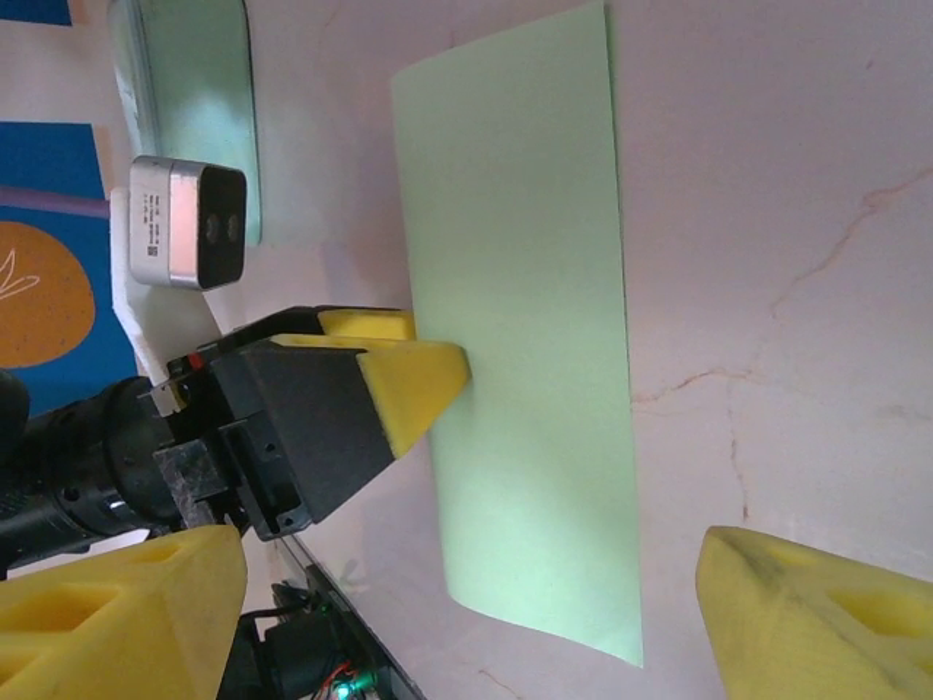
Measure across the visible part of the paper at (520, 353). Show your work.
True size ≈ 22.1 cm
Endpoints: (498, 35), (539, 628)
Apparent size = √((539 − 498)² + (628 − 35)²) = 594 px
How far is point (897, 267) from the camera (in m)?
0.103
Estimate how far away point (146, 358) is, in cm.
20.3
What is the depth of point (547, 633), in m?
0.226
